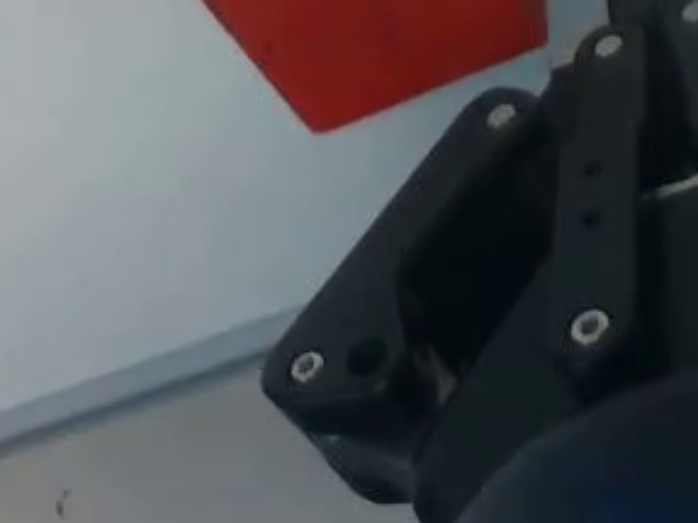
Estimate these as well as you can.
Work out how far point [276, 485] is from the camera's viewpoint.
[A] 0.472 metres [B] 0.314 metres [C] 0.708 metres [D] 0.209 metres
A
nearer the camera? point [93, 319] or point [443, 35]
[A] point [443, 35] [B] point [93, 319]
A
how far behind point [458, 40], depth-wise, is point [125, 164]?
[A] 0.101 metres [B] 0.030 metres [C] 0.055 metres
A
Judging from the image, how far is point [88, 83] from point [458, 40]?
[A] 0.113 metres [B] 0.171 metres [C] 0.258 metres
A
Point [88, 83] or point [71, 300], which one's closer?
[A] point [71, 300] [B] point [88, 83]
B
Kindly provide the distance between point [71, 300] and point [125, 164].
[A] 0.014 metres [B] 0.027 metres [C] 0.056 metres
C
